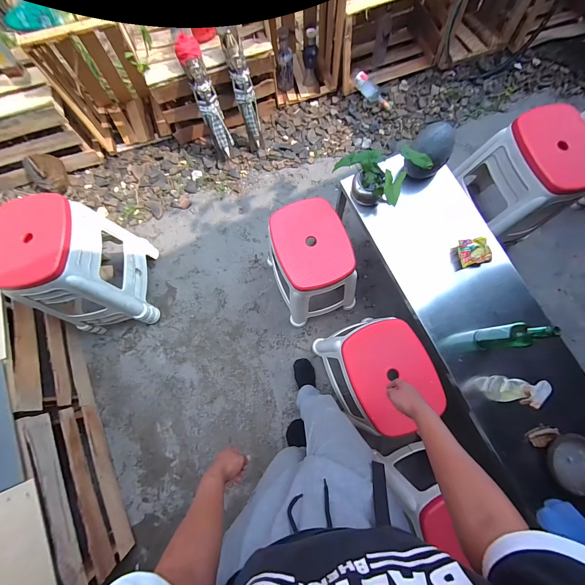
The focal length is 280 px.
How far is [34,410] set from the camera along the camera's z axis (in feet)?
3.16

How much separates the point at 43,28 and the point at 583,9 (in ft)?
8.20

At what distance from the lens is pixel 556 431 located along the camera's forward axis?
873 millimetres

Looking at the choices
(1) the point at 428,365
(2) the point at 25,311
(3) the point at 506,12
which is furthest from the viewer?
(3) the point at 506,12

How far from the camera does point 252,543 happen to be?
441mm

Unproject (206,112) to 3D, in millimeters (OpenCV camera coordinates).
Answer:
(-393, -825, 1301)

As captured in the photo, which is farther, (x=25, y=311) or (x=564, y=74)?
(x=564, y=74)

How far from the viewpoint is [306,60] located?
56.59 inches

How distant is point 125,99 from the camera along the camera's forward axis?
1.52 meters

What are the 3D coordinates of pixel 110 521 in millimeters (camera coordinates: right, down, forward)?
(-682, 859, 1062)

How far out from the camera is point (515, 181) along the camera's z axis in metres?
0.99

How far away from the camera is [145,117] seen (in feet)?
5.06

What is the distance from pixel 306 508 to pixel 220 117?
4.909 ft

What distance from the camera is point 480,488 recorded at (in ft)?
1.22

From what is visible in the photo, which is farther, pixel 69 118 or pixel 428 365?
pixel 69 118

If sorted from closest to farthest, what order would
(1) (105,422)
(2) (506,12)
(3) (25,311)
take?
(3) (25,311)
(1) (105,422)
(2) (506,12)

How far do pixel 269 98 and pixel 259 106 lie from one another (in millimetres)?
68

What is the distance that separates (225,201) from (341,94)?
873mm

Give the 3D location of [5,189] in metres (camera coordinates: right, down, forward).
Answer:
(-1.435, -0.516, 1.417)

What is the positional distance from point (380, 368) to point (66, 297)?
113.6 centimetres

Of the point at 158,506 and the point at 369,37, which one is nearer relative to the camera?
the point at 158,506

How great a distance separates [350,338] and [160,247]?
1073 mm

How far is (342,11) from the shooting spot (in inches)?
48.26
